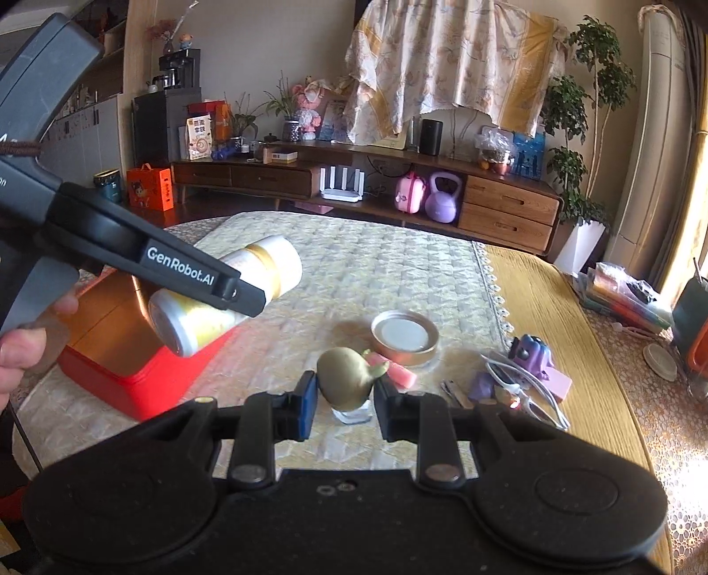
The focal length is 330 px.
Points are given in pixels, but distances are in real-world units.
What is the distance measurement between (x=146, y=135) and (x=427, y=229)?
2181 millimetres

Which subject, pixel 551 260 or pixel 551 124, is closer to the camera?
pixel 551 124

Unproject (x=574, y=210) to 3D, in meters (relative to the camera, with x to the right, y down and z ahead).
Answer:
(1.120, -0.451, 1.306)

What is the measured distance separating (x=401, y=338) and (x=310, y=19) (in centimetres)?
215.3

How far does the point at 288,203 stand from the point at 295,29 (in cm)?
120.2

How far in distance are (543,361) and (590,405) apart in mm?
96

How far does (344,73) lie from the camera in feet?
5.225

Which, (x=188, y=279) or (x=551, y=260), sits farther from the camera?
(x=551, y=260)

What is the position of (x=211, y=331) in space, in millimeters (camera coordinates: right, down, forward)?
(-74, 16, 170)

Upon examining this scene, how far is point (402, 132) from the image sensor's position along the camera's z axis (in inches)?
65.91

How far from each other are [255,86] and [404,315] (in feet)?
7.238

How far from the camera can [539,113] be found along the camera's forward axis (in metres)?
1.256

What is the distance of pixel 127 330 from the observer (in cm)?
35.0

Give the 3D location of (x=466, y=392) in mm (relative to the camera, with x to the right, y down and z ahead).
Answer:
(121, 93, 312)

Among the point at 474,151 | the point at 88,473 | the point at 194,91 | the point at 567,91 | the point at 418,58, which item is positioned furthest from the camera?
the point at 194,91

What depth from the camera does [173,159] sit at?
6.565 feet

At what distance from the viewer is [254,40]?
65.30 inches

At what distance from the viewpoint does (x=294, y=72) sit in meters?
1.717

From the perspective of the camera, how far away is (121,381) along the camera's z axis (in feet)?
0.707

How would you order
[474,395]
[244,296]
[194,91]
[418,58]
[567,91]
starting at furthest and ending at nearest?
1. [194,91]
2. [418,58]
3. [567,91]
4. [474,395]
5. [244,296]

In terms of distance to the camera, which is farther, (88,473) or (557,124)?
(557,124)

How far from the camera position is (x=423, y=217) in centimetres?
167.0

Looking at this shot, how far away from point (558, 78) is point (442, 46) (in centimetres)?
63.8
